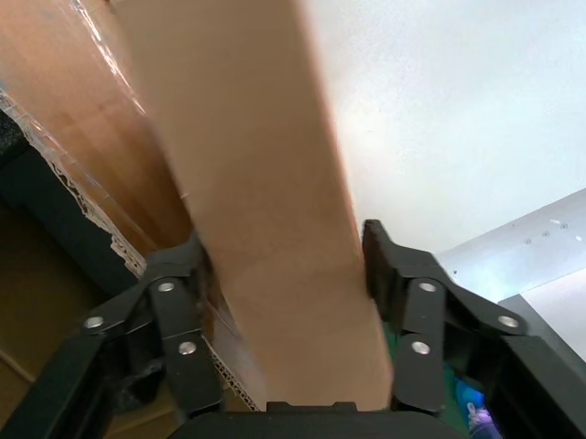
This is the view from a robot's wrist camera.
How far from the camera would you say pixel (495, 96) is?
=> 0.277 meters
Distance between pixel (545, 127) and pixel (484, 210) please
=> 0.069 meters
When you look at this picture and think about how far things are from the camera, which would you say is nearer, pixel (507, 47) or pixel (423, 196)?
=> Pixel (507, 47)
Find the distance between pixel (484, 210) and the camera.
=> 0.316 meters
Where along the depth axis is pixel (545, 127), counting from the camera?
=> 0.288 meters
